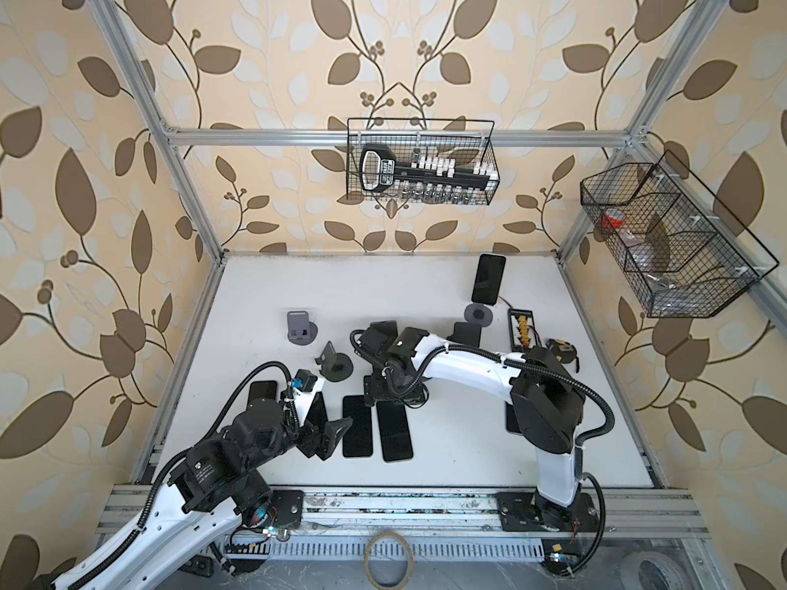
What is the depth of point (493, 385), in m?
0.523
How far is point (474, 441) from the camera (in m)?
0.846
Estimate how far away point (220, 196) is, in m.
1.107
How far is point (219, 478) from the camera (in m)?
0.518
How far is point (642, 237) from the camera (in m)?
0.845
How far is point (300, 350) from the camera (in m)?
0.989
